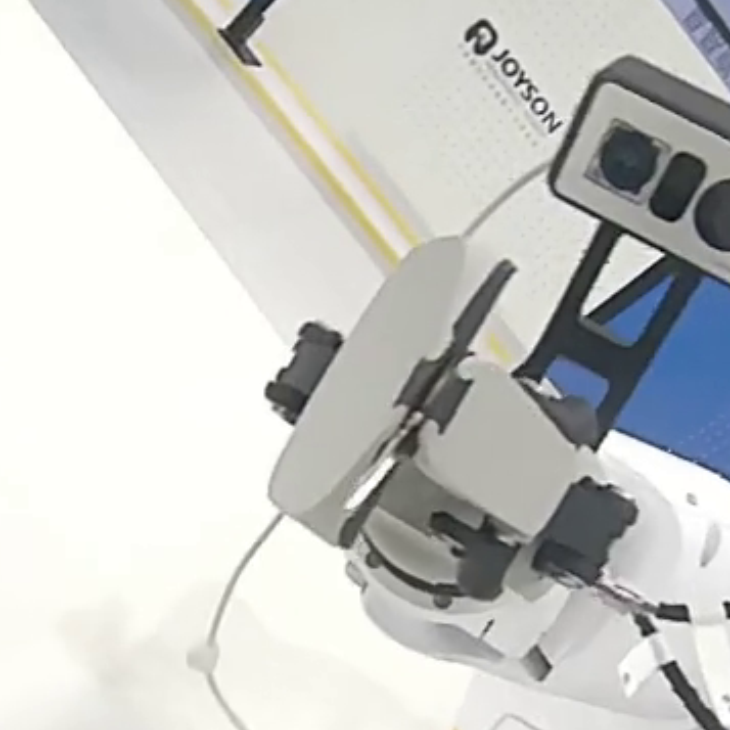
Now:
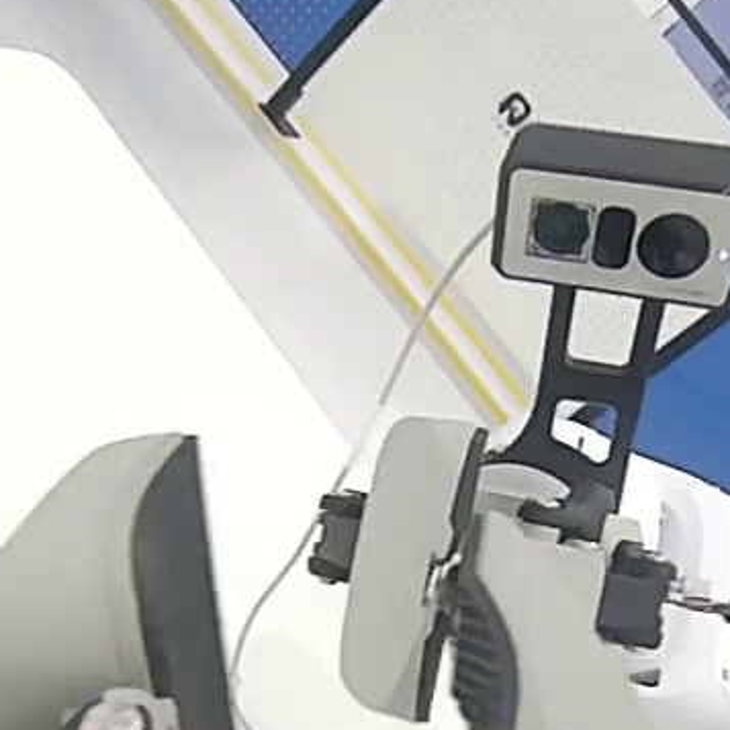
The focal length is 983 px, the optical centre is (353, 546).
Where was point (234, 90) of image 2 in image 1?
[192, 16]
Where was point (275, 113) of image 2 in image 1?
[235, 40]
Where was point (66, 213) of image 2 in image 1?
[0, 114]
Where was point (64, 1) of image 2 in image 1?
out of view
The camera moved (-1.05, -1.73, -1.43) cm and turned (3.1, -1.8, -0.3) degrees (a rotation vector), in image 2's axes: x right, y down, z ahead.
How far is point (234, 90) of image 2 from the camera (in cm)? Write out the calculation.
Match in image 1: (192, 16)
Lens distortion: too large to triangulate
Depth ~ 310.4 cm
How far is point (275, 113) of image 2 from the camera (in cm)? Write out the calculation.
Match in image 1: (235, 40)
Lens distortion: small
Corrected for the turn = (235, 40) rotated by (-3.1, 1.8, 0.3) degrees = (271, 106)
Parallax in y = 106 - 113 = -7 px, too small to triangulate
Depth ~ 317.1 cm
